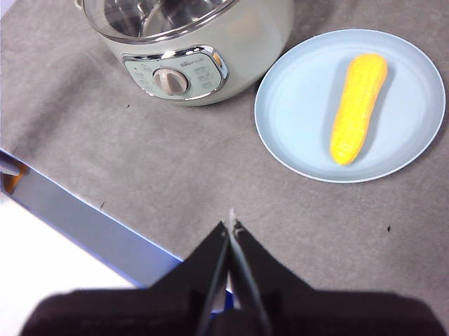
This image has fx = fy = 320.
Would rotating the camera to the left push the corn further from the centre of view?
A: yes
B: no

A

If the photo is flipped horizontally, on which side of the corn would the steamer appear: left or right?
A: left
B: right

B

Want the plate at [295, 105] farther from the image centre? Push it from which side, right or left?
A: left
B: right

A

